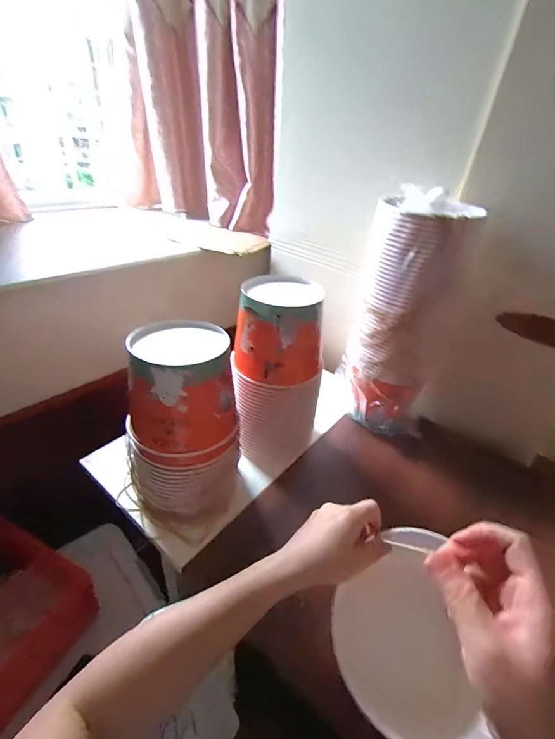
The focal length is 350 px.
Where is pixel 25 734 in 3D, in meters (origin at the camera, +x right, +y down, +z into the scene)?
(-0.183, 0.266, 0.256)

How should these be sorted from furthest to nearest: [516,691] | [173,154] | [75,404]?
[173,154]
[75,404]
[516,691]

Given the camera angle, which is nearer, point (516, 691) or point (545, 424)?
point (516, 691)

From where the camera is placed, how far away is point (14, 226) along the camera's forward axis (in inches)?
43.66

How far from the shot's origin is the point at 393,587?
44.2 cm

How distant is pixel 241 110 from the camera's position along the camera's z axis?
3.476 feet

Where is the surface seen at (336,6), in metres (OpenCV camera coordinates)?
(0.121, -0.750, 0.726)

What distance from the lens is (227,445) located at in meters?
0.516

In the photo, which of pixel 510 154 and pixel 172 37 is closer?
pixel 510 154

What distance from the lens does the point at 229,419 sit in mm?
504

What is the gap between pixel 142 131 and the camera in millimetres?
1340

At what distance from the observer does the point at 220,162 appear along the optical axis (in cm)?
115.2

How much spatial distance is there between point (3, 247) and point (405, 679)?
142.2cm

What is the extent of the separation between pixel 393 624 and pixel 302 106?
3.302 ft

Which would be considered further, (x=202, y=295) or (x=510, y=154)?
(x=202, y=295)

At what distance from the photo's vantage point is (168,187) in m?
1.362

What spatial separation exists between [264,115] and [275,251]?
417 millimetres

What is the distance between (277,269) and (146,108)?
812mm

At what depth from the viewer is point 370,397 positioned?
704 millimetres

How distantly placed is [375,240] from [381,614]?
1.849ft

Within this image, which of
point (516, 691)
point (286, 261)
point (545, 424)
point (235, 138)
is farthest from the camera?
point (235, 138)

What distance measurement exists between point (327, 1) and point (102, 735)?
3.802ft

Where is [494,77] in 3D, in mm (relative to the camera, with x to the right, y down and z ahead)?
(351, -472, 568)
